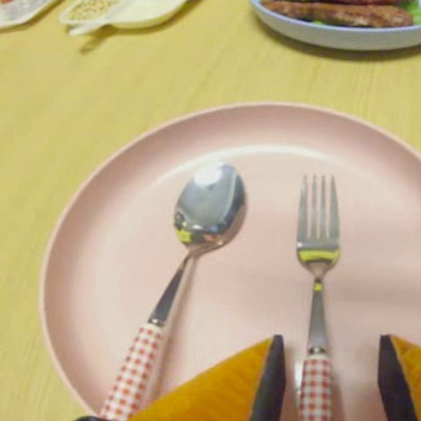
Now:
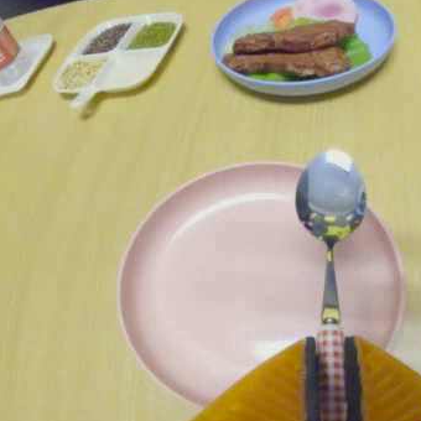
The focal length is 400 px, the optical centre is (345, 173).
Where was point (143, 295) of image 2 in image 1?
[77, 264]
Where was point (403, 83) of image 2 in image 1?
out of view
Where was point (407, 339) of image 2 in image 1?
out of view
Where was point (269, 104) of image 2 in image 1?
[306, 56]
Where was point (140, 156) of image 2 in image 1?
[132, 95]
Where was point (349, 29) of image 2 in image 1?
out of view
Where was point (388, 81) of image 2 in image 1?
out of view
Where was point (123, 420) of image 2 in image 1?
out of view
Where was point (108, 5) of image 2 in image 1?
out of view
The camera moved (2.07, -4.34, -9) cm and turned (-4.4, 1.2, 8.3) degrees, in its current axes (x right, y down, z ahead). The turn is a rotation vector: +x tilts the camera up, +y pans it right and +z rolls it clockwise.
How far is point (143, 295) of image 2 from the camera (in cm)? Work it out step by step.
Match in image 1: (77, 264)
Lens distortion: too large to triangulate
Depth ≈ 24.6 cm
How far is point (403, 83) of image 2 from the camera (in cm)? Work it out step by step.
Match in image 1: out of view, so can't triangulate
Depth ≈ 39.2 cm
